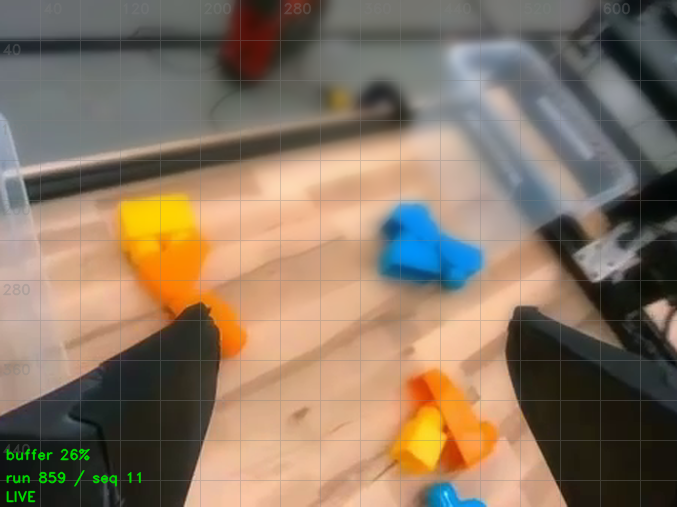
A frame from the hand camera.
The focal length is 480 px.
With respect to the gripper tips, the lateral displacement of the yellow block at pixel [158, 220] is sixteen centimetres left.
